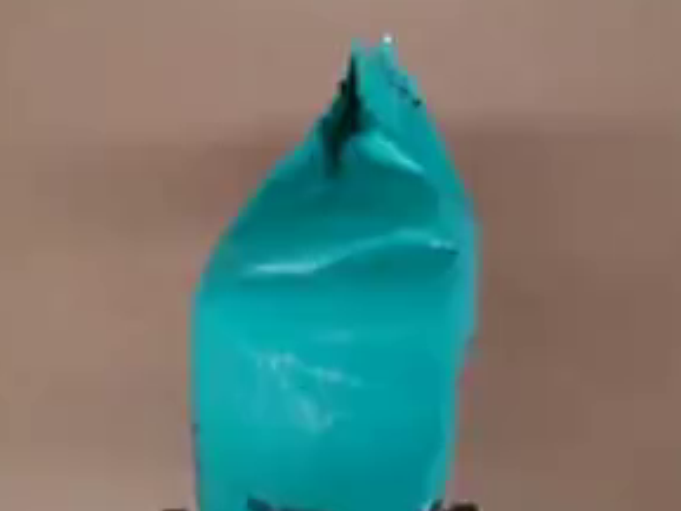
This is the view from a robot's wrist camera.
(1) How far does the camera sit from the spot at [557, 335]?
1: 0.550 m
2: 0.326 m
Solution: 2
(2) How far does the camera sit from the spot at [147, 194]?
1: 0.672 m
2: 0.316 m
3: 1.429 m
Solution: 2
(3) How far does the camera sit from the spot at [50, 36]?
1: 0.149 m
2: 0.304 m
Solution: 2
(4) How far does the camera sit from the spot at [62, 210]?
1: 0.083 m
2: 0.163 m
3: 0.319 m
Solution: 3
